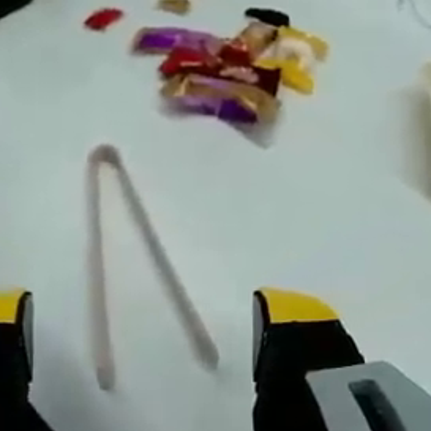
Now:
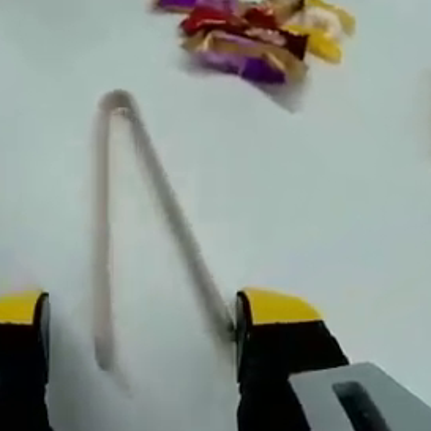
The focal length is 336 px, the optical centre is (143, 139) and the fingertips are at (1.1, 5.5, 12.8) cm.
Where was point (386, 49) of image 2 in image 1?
[359, 71]
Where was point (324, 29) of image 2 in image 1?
[296, 60]
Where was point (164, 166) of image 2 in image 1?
[150, 214]
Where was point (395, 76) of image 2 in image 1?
[368, 98]
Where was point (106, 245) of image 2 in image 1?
[102, 290]
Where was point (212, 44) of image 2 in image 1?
[188, 89]
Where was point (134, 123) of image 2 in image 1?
[122, 177]
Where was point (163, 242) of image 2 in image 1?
[153, 284]
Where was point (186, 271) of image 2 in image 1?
[175, 310]
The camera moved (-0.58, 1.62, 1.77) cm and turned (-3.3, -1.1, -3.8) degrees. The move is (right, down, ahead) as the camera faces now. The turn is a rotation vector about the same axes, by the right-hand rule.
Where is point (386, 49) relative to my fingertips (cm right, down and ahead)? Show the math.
Match in image 1: (359, 71)
Lens distortion: too large to triangulate
Depth ≈ 23.1 cm
Right of the camera ≈ 21.4 cm
Down from the camera ≈ -7.9 cm
From the fingertips = (right, down, depth) − fingertips = (21.4, -7.9, 23.1) − (1.1, 5.5, 12.8) = (20.3, -13.4, 10.3) cm
Between the fingers? no
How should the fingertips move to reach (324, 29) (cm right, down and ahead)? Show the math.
Match in image 1: (296, 60)
Lens distortion: too large to triangulate
Depth ≈ 22.7 cm
Right of the camera ≈ 14.3 cm
Down from the camera ≈ -8.7 cm
From the fingertips = (right, down, depth) − fingertips = (14.3, -8.7, 22.7) − (1.1, 5.5, 12.8) = (13.2, -14.2, 9.9) cm
Between the fingers? no
